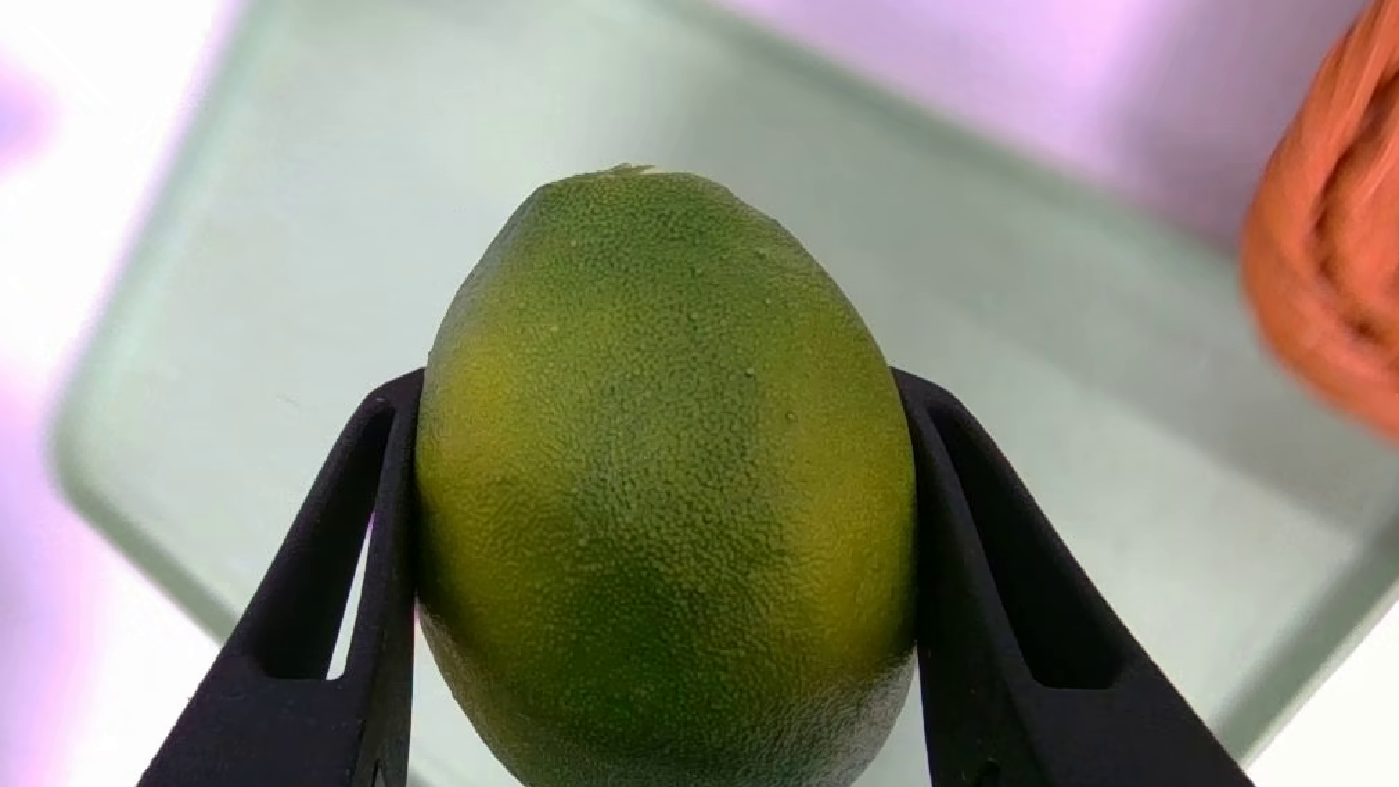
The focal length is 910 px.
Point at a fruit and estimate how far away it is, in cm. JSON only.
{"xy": [666, 473], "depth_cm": 9.7}
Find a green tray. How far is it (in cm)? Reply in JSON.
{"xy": [463, 67], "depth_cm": 31.3}
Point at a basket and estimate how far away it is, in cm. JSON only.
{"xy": [1349, 216], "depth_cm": 15.9}
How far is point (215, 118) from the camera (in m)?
0.34
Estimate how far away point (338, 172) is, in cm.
32.5
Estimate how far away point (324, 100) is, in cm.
32.9
